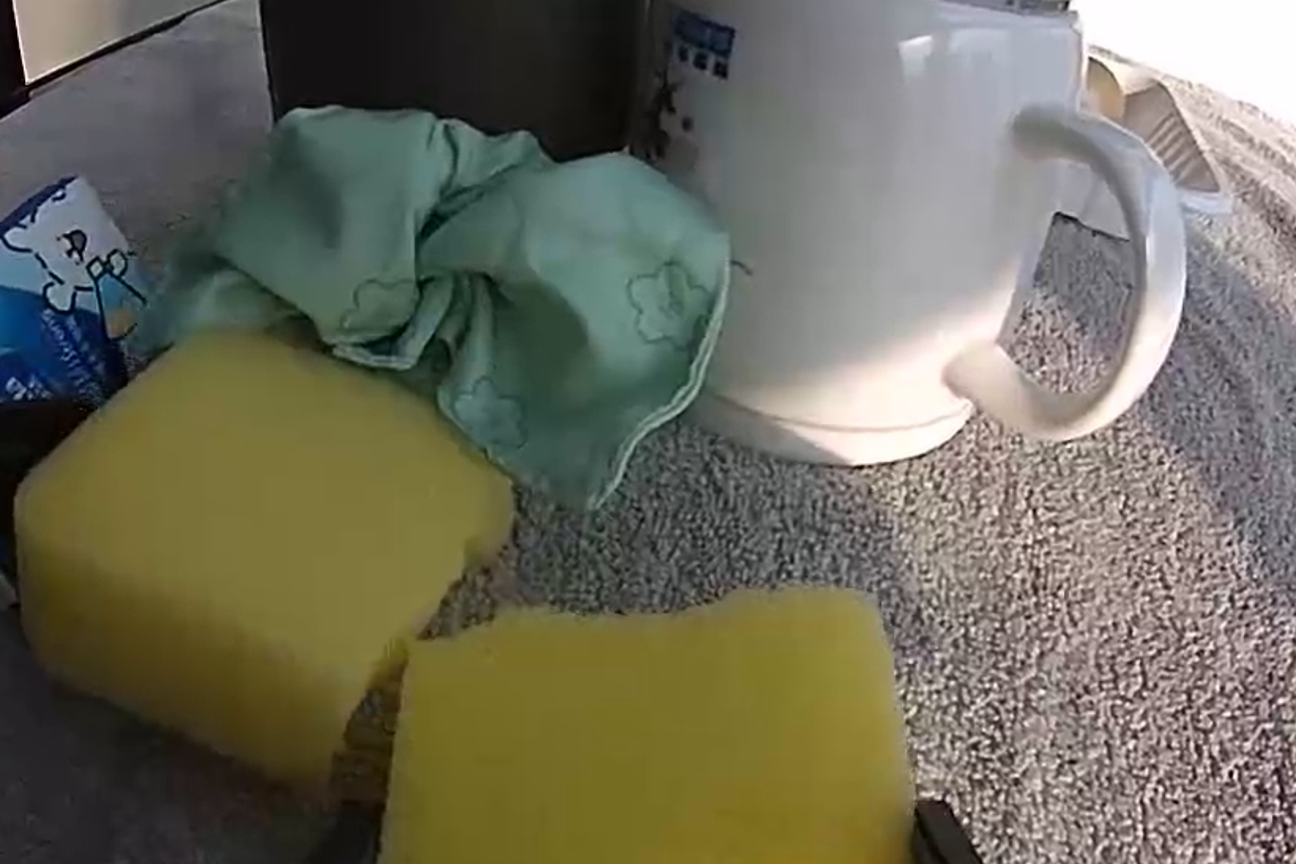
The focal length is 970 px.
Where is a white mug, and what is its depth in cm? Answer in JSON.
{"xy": [882, 144], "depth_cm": 14.5}
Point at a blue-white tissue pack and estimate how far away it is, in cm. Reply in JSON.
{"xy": [32, 314], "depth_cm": 14.7}
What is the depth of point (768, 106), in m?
0.147
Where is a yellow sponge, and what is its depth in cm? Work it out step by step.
Location: (637, 819)
Endpoints: (384, 820), (912, 797)
Size in pixels = sqrt((912 - 384)^2 + (820 - 797)^2) = 529 px
Actual size: about 6.3 cm
Distance from the camera = focal length * actual size / size in pixels = 970 * 6.3 / 529 = 11.6 cm
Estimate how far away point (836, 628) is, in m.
0.129
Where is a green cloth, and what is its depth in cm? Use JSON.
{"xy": [549, 300], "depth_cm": 14.8}
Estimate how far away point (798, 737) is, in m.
0.118
